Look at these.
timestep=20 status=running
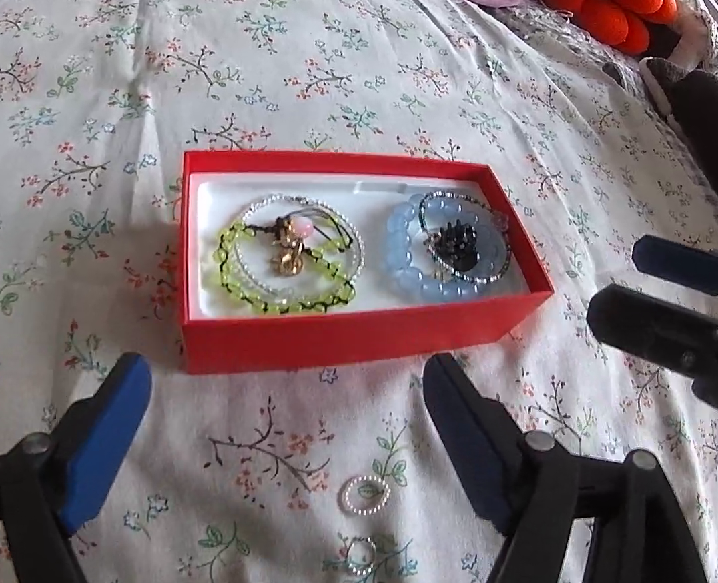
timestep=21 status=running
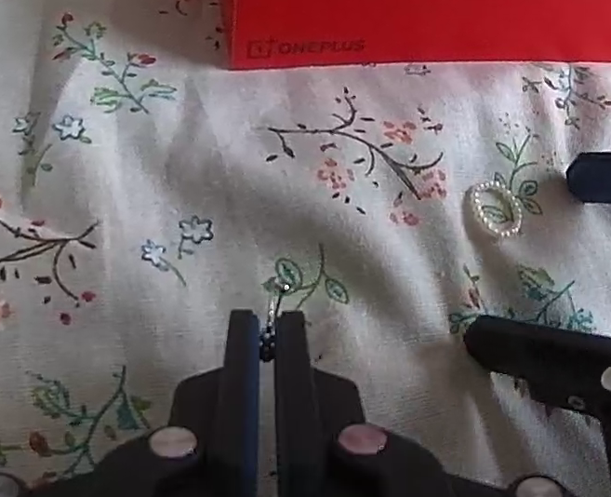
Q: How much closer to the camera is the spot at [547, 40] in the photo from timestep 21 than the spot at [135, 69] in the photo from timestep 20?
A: 5.1 centimetres.
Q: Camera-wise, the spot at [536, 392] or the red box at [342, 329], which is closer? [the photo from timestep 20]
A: The red box at [342, 329].
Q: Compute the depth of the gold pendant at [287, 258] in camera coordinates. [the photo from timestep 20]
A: 18.5 centimetres.
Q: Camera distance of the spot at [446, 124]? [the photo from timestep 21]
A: 18.3 centimetres.
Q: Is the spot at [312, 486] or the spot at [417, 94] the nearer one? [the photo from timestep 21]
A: The spot at [312, 486].
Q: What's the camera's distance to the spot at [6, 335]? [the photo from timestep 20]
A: 14.6 centimetres.
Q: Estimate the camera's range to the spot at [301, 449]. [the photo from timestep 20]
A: 17.5 centimetres.
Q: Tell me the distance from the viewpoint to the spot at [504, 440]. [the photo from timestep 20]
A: 8.4 centimetres.
